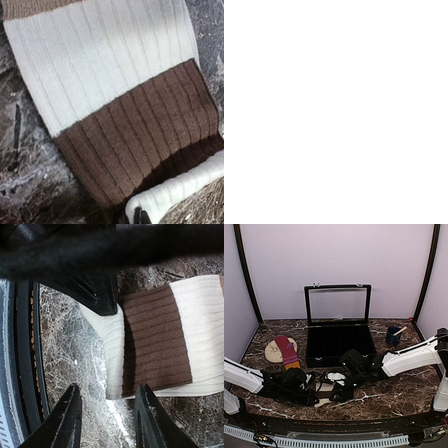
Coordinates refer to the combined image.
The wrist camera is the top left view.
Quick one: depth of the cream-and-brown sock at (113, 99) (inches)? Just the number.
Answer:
3.6
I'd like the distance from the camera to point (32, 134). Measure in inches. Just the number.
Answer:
3.2
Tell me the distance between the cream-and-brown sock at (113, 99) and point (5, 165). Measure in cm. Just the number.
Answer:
5.3
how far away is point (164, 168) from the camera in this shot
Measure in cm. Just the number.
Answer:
10.2
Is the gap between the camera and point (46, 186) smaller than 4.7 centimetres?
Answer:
No
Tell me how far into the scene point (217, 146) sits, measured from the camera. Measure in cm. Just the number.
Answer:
11.4
